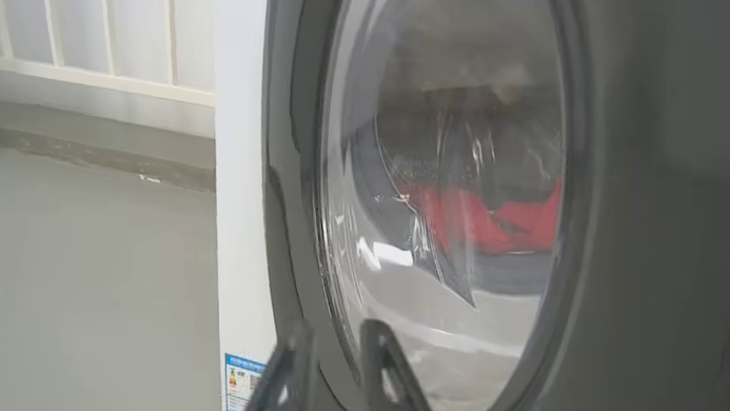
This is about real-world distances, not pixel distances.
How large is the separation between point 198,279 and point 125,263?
16.8 centimetres

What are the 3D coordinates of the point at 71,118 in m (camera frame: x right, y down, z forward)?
(-0.938, -0.275, 1.660)

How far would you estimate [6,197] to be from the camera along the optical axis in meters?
1.315

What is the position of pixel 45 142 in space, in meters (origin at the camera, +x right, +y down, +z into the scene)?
(-0.952, -0.186, 1.538)

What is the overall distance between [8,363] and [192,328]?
0.942 ft

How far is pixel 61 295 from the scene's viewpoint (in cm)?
94.9

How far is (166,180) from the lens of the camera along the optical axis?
1517 mm

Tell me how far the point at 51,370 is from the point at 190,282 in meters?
0.325

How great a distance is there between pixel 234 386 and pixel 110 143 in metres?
1.108

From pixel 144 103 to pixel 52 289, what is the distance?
0.802 meters

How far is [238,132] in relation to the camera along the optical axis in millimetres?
521

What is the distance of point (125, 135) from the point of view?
1.568 metres

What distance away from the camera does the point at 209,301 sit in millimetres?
987

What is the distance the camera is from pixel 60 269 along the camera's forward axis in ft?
3.396

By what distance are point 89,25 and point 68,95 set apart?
0.283 meters

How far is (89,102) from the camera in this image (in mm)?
1662

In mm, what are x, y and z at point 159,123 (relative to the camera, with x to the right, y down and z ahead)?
(-636, -248, 1623)

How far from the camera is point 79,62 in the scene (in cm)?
155.9
